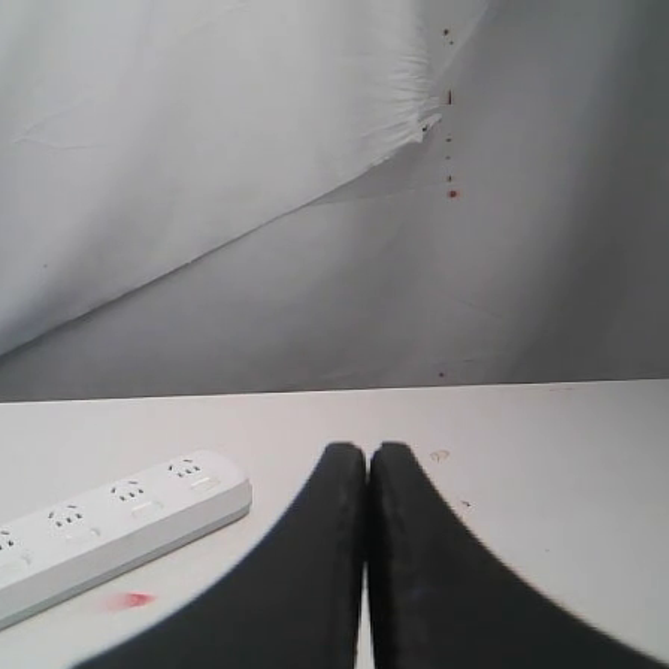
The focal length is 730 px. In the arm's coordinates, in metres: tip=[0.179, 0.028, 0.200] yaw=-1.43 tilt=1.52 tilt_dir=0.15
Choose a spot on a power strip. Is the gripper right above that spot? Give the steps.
Power strip: pixel (47, 556)
Going straight down, the gripper lands: below the picture
Offset right in the picture: about -0.196 m
Offset up in the picture: about 0.260 m
Picture right, in the arm's axes = (cos(yaw), sin(yaw)) = (cos(-1.43), sin(-1.43)) = (0.140, -0.990)
Picture up, in the arm's axes = (-sin(yaw), cos(yaw)) = (0.990, 0.140)
Move = offset right * picture right + offset up * picture up = -0.196 * (0.140, -0.990) + 0.260 * (0.990, 0.140) = (0.230, 0.230) m
Target = tip + move = (0.179, 0.028) + (0.230, 0.230) = (0.409, 0.258) m
Distance to move = sqrt(0.230^2 + 0.230^2) = 0.325 m
Lined up (within 0.02 m)? 0.325 >= 0.02, so no
